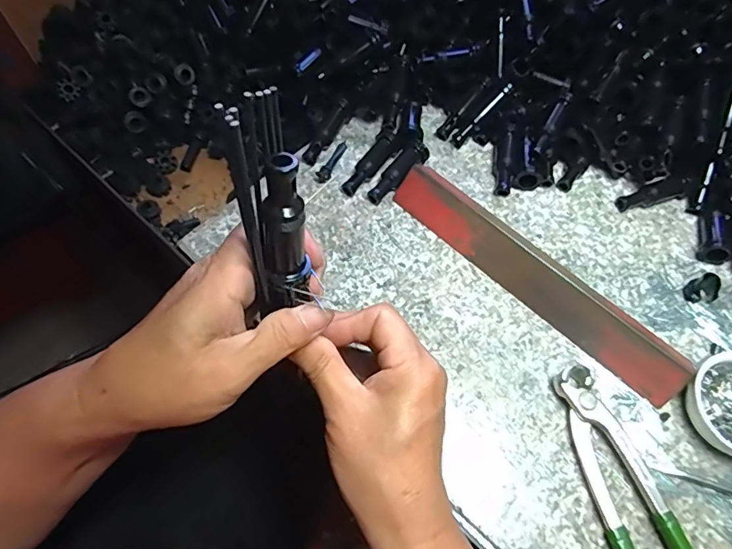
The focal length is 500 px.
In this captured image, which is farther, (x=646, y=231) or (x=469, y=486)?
(x=646, y=231)

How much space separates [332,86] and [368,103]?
3.7cm

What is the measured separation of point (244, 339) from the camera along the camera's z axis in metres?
0.234

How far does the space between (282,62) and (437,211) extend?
211 millimetres

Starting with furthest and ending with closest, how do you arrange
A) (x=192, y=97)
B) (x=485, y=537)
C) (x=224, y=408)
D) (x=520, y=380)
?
(x=192, y=97), (x=520, y=380), (x=485, y=537), (x=224, y=408)

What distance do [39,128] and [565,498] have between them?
1.671 ft

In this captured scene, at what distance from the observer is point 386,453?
230mm

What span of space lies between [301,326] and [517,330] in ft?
0.659

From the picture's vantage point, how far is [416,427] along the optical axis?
234 mm

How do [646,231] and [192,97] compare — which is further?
[192,97]

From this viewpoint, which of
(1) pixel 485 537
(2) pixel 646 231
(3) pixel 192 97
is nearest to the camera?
(1) pixel 485 537

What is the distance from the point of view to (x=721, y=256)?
408 mm

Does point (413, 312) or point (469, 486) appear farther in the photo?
point (413, 312)

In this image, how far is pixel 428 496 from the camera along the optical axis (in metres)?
0.232

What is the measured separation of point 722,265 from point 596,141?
0.149 metres

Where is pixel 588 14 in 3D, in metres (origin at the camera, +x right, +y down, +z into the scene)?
(0.201, -0.234, 0.445)

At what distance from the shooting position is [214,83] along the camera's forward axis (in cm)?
47.2

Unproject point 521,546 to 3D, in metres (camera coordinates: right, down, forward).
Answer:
(0.098, 0.172, 0.311)

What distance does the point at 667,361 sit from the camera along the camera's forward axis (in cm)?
35.1

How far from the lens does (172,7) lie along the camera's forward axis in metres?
0.505

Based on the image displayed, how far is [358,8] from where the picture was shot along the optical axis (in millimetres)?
488

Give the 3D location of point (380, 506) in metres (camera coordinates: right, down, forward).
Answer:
(0.007, 0.106, 0.227)

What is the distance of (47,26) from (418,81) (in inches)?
13.65
